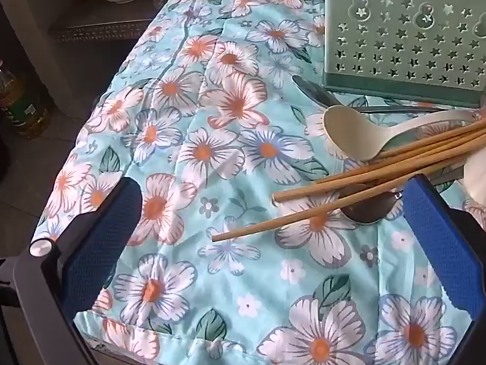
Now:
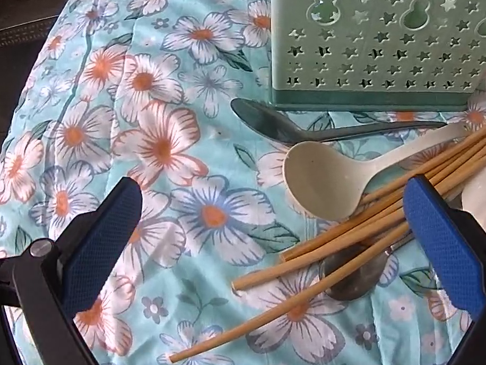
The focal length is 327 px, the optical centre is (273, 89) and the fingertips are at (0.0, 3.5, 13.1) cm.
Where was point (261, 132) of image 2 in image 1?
[313, 99]
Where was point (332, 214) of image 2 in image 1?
[356, 156]
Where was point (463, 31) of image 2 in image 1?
[463, 32]
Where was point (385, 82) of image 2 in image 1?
[408, 73]
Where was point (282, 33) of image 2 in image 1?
[331, 28]
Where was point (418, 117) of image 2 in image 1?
[435, 106]
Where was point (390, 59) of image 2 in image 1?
[409, 52]
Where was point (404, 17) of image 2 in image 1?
[416, 18]
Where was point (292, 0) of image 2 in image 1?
[337, 3]
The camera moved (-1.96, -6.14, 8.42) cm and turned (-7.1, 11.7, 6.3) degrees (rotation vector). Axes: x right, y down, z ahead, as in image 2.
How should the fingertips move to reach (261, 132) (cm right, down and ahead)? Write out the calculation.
Same point in image 1: (313, 99)
Lens distortion: small
With the camera's turn undone = (313, 99) rotated by (7.1, -11.7, -6.3) degrees = (245, 58)
Disparity in y = 58 - 132 = -74 px
Pixels from centre = 58 - 89 = -31 px
Depth = (focal length * move down - pixels from centre * move ahead) / disparity = (327 * (-6.14) - (-31) * 8.42) / (-74) = (-2007.78 - (-261.02)) / (-74) = -1746.76 / (-74) = 23.6 cm
Right of the camera = (x - centre x) * depth / focal length = (261 - 273) * 23.6 / 327 = -0.9 cm
Down from the camera = (y - centre y) * depth / focal length = (132 - 89) * 23.6 / 327 = 3.1 cm
Offset = (right, down, depth) - fingertips = (-0.9, 3.1, 23.6) - (0.0, 3.5, 13.1) = (-0.9, -0.4, 10.5) cm
If I closed now, would that point be between the fingertips? no
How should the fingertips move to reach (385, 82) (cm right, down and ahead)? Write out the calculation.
Same point in image 1: (408, 73)
Lens distortion: small
With the camera's turn undone = (408, 73) rotated by (7.1, -11.7, -6.3) degrees = (332, 23)
Disparity in y = 23 - 82 = -59 px
Pixels from centre = 23 - 89 = -66 px
Depth = (focal length * move down - pixels from centre * move ahead) / disparity = (327 * (-6.14) - (-66) * 8.42) / (-59) = (-2007.78 - (-555.72)) / (-59) = -1452.06 / (-59) = 24.6 cm
Right of the camera: about 8.8 cm
Down from the camera: about -0.6 cm
Offset = (right, down, depth) - fingertips = (8.8, -0.6, 24.6) - (0.0, 3.5, 13.1) = (8.8, -4.1, 11.5) cm
If I closed now, would that point be between the fingertips? no
